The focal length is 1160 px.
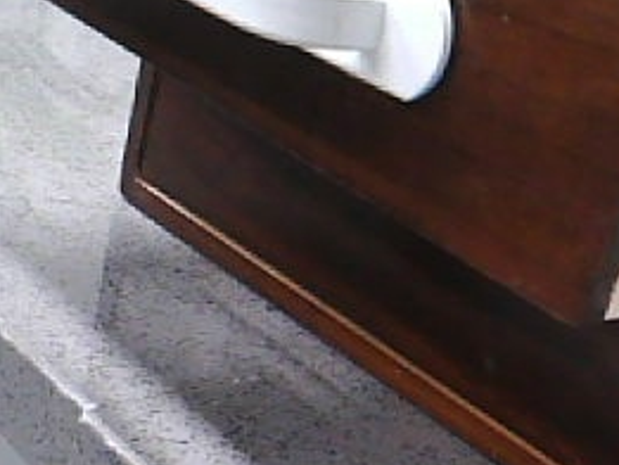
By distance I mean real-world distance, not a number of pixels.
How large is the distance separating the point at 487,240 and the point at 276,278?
0.233m

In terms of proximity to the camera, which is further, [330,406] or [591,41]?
[330,406]

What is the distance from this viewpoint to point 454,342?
43.6cm

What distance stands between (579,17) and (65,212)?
0.346 m

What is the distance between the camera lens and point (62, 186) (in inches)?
22.93

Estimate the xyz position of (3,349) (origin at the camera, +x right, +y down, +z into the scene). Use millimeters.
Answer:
(-110, 43, 439)

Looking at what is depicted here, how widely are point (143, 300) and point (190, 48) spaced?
0.150 metres

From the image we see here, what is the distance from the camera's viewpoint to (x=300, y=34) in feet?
0.913

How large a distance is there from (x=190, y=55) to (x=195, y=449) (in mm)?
127

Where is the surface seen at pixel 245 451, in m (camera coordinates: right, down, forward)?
(-0.022, 0.074, 0.393)

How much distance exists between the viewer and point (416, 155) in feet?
0.966

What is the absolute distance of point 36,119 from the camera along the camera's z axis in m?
0.665

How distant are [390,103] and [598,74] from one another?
66 mm

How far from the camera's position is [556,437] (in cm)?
39.8

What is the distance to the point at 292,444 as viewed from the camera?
0.404 metres

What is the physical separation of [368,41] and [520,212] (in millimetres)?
56

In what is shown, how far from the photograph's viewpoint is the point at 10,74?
727 millimetres

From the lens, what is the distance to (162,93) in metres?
0.574

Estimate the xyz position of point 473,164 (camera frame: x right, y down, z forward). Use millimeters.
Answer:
(39, -16, 280)
